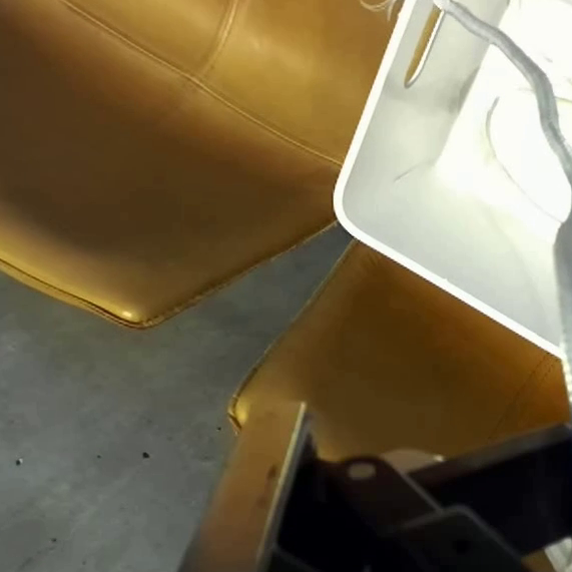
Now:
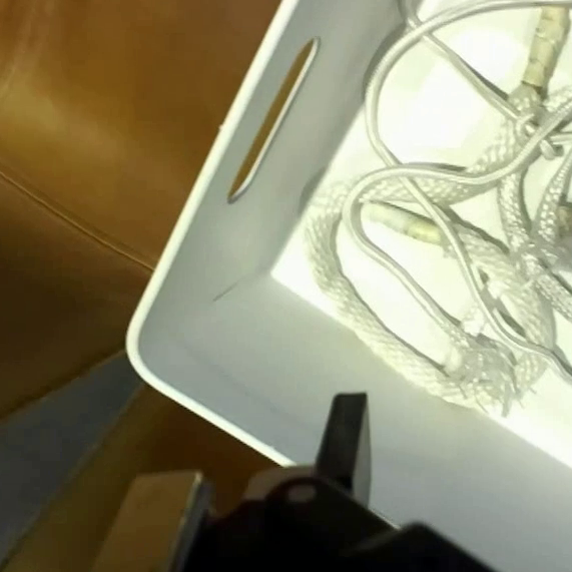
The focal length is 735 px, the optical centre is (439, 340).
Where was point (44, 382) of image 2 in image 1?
[273, 247]
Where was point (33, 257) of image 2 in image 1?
[255, 164]
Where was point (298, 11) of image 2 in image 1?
out of view
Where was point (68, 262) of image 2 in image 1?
[280, 167]
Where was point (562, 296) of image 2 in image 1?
out of view
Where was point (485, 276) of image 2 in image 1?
out of view
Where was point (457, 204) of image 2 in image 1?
out of view
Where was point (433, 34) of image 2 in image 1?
out of view
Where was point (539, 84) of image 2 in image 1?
out of view
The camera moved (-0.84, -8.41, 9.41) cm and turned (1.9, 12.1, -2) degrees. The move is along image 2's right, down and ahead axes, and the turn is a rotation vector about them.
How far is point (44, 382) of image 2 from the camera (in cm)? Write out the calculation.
In image 1: (273, 247)
Lens distortion: small
Corrected for the turn = (273, 247) rotated by (-1.9, -12.1, 2) degrees = (103, 257)
Disparity in y = 257 - 382 = -125 px
Pixels from centre = 257 - 340 = -83 px
Depth = (focal length · move down - pixels from centre · move ahead) / disparity = (735 · (-8.41) - (-83) · 9.41) / (-125) = (-6181.35 - (-781.03)) / (-125) = -5400.32 / (-125) = 43.2 cm
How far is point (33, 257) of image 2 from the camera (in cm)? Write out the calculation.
In image 1: (255, 164)
Lens distortion: small
Corrected for the turn = (255, 164) rotated by (-1.9, -12.1, 2) degrees = (87, 167)
Disparity in y = 167 - 257 = -90 px
Pixels from centre = 167 - 340 = -173 px
Depth = (focal length · move down - pixels from centre · move ahead) / disparity = (735 · (-8.41) - (-173) · 9.41) / (-90) = (-6181.35 - (-1627.93)) / (-90) = -4553.42 / (-90) = 50.6 cm
